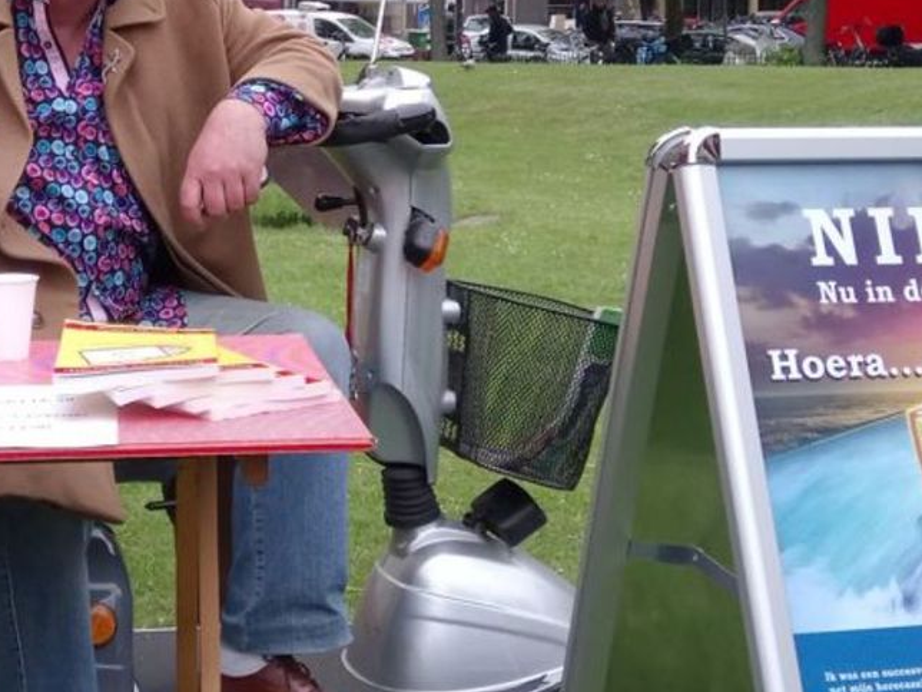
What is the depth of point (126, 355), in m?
2.383
